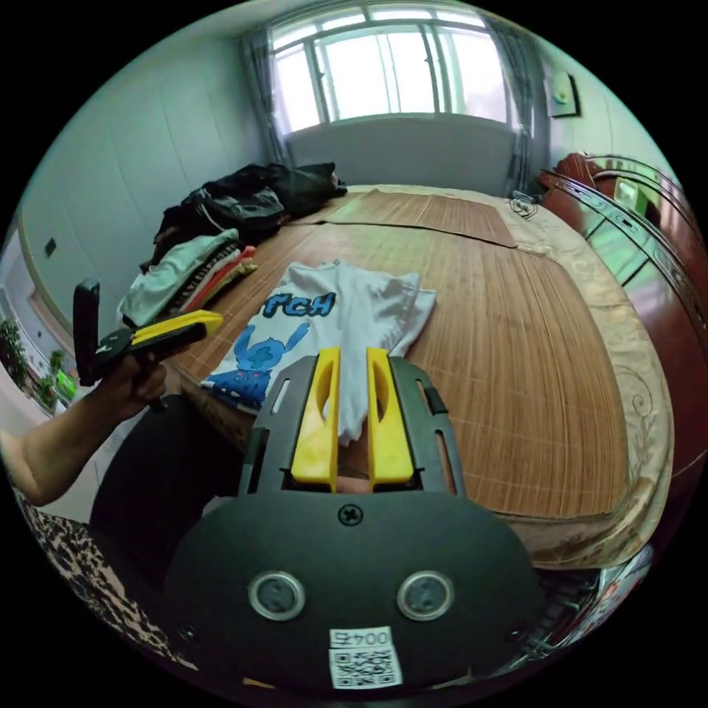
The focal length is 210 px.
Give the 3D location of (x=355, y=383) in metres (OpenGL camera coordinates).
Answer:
(-0.002, -0.030, -0.279)

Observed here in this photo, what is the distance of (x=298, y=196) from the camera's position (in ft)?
2.814

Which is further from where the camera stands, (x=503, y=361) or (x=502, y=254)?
(x=502, y=254)

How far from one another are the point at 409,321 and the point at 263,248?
0.716 metres

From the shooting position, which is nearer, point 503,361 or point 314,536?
point 314,536

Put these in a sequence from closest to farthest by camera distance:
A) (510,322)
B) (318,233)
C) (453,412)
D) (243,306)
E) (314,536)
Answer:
(314,536) < (453,412) < (510,322) < (243,306) < (318,233)

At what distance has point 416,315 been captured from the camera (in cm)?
37.2

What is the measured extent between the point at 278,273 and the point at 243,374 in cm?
37.5

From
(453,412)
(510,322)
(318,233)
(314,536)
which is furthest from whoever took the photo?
(318,233)

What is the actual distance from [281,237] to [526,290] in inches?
36.31

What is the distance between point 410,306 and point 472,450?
0.863 ft

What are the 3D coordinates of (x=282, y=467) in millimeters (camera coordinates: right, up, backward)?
(-26, -36, -62)

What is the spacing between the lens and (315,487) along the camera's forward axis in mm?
61

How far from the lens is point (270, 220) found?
76.9cm

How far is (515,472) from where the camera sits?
208 mm

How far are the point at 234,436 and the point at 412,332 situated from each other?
0.376 metres

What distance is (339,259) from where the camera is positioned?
52.4 centimetres

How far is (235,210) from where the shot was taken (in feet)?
2.227

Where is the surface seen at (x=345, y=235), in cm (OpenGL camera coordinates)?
(-4.4, 45.7, -67.3)

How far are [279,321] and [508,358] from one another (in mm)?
459

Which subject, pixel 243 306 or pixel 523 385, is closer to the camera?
pixel 523 385

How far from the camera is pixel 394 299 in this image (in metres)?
0.376

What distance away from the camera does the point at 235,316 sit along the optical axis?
1.546 feet
